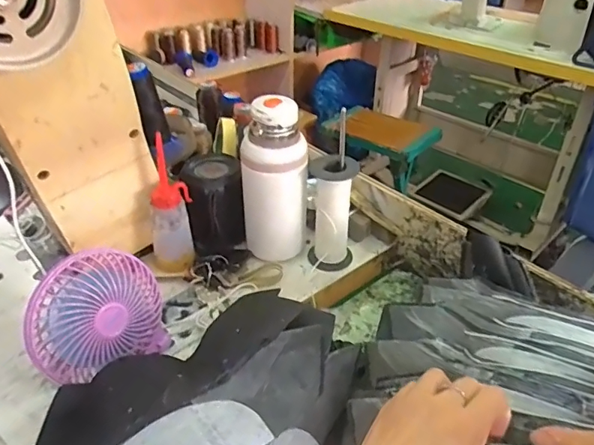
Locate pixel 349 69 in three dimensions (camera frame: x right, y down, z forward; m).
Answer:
(0.247, -0.726, 2.247)

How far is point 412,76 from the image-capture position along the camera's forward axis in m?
2.166

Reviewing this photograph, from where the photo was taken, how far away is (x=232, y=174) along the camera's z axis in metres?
0.603

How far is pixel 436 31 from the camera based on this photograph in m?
1.754

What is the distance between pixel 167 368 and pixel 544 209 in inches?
63.30

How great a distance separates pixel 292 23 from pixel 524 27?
0.857 metres

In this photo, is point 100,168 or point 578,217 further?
point 578,217

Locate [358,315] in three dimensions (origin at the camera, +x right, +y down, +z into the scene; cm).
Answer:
(7.8, 11.9, 60.4)

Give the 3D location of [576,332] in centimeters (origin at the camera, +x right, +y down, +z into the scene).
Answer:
(23.5, 9.3, 40.0)

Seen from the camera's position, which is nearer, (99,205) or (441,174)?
(99,205)

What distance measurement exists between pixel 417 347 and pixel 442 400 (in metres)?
0.125

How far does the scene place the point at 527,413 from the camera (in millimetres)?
355

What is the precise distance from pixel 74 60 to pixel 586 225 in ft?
4.929

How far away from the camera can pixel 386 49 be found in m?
1.893

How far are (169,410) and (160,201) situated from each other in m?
0.258

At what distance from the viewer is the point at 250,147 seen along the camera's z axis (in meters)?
0.550

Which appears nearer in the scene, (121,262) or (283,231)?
(121,262)

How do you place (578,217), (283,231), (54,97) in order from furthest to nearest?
1. (578,217)
2. (283,231)
3. (54,97)

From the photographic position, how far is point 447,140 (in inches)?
83.95

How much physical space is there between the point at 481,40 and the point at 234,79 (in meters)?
0.909

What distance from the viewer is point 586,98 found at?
4.674 feet

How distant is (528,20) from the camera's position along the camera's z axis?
5.419 ft

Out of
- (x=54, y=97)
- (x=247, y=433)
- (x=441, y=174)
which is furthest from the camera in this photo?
(x=441, y=174)
